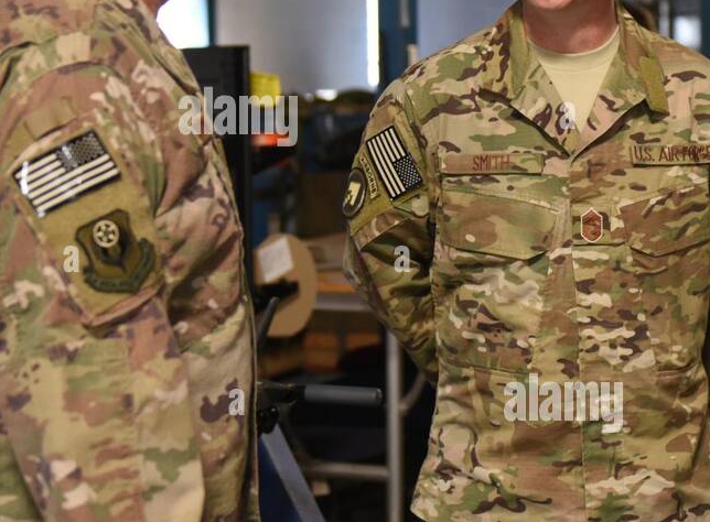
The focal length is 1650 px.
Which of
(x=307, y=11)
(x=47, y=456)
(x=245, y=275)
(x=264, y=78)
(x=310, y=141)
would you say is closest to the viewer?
(x=47, y=456)

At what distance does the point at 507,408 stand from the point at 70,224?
1.04 m

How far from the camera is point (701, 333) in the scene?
8.49 ft

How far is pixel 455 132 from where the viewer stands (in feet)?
8.37

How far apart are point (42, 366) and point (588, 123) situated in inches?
45.5

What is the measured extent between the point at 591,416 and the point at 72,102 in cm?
112

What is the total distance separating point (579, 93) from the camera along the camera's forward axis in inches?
99.7

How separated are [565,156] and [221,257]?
2.82 feet

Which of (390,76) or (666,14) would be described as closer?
(390,76)

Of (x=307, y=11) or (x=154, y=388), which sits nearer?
(x=154, y=388)

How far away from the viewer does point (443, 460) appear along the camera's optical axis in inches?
99.9

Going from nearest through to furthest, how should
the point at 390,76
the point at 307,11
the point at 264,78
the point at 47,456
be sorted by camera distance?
the point at 47,456, the point at 390,76, the point at 264,78, the point at 307,11

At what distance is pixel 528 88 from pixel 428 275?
41 cm

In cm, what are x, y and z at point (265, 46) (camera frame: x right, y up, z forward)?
(-101, 242, 1853)

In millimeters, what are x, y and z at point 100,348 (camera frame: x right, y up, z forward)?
(-248, -86, 1605)

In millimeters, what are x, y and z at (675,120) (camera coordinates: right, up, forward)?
(483, 213, 2531)

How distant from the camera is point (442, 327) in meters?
2.56

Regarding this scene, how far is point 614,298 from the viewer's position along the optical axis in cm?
248

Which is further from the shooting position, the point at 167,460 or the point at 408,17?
the point at 408,17

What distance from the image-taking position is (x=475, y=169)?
99.9 inches

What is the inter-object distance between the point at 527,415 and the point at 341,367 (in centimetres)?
366

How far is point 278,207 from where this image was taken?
9.97 m

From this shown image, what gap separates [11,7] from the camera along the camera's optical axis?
67.3 inches
